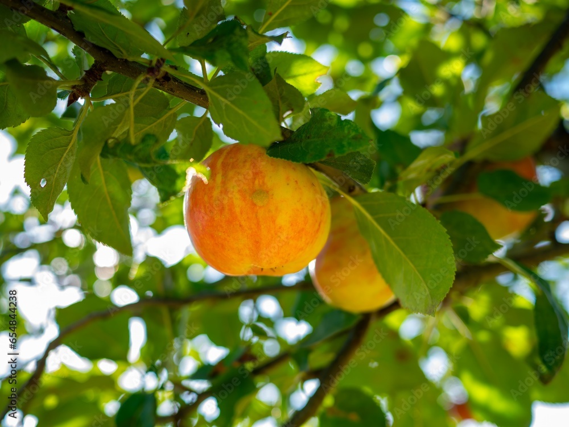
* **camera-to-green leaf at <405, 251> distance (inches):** 15.0
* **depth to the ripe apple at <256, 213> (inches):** 13.7
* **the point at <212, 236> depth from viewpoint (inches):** 14.0
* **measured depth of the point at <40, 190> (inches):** 13.9
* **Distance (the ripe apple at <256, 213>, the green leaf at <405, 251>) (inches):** 3.3
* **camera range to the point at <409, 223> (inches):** 15.0
